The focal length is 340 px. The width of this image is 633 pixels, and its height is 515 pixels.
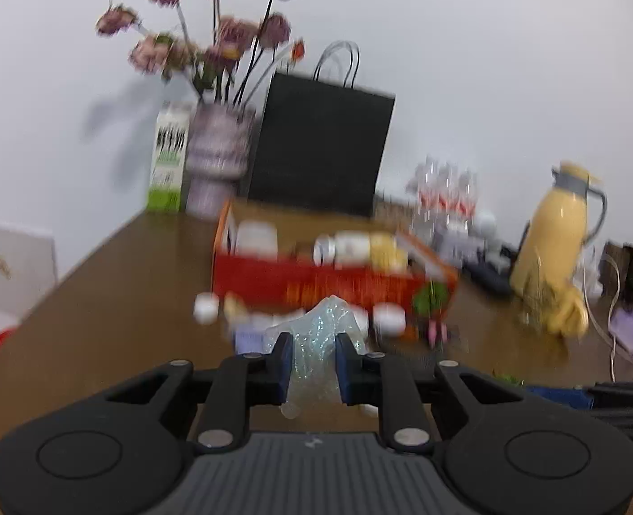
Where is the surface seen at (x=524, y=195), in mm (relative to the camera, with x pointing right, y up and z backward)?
(610, 183, -836)

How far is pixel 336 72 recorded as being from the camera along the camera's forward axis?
67.5cm

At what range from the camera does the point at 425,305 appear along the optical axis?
0.44m

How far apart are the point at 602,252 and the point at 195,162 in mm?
1428

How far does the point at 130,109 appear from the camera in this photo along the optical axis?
654 mm

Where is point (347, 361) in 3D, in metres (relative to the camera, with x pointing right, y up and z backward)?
(0.010, -0.034, -0.105)

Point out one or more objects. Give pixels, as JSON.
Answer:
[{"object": "crumpled clear plastic bag", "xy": [322, 339]}]

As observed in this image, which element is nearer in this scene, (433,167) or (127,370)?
(127,370)

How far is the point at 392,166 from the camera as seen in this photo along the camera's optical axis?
2.542 feet

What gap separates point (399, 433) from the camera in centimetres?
6.0

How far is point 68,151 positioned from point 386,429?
0.94 metres

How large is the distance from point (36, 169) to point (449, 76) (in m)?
1.12

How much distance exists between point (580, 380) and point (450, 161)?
60.3 cm

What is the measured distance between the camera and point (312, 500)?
0.04m

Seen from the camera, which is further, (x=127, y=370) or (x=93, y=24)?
(x=93, y=24)

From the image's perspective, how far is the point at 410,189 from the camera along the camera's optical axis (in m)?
0.79

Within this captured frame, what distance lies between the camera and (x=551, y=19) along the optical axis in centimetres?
62.4
